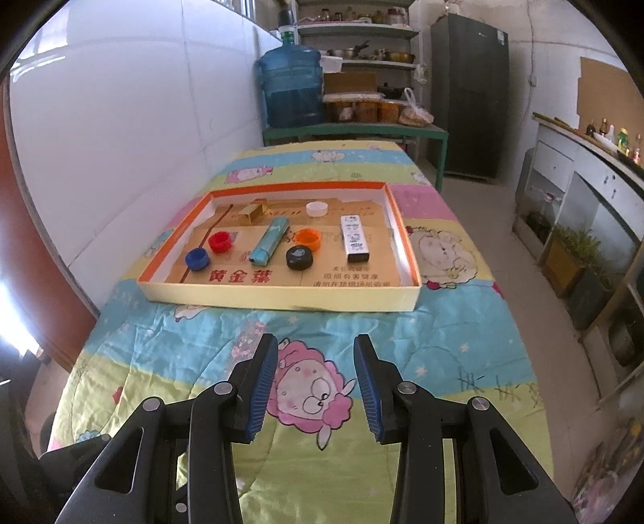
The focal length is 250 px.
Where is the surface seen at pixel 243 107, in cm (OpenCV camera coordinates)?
(-26.6, -60.1, 71.1)

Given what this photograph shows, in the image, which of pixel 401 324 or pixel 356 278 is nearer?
pixel 401 324

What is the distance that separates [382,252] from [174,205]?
411 millimetres

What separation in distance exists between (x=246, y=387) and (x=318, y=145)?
0.73m

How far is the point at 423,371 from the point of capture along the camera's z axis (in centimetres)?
17.7

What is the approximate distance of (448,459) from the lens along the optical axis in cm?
12.3

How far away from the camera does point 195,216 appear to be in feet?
1.16

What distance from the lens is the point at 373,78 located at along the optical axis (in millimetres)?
854

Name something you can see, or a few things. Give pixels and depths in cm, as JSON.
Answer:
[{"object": "tray", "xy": [281, 300], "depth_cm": 22.1}]

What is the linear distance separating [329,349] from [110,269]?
334mm

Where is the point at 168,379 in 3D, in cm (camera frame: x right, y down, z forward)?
(-13.5, 9.4, 18.2)

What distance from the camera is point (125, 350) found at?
0.658ft

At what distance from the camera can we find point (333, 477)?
12.5 cm

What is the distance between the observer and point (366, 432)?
14.8 centimetres

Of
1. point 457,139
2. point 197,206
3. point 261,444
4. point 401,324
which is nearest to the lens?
point 261,444

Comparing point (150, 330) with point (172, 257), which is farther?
point (172, 257)

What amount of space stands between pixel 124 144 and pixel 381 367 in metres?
0.45

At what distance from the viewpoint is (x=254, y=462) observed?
0.440 feet
